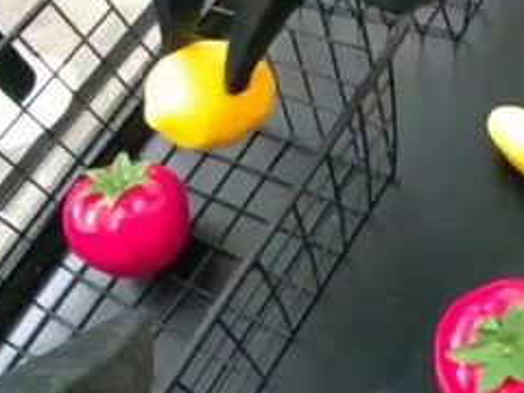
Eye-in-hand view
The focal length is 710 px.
The true width of the red tomato at [125, 206] is 68 millimeters.
The camera's distance to the red tomato at [125, 206] comes out to 387 millimeters.
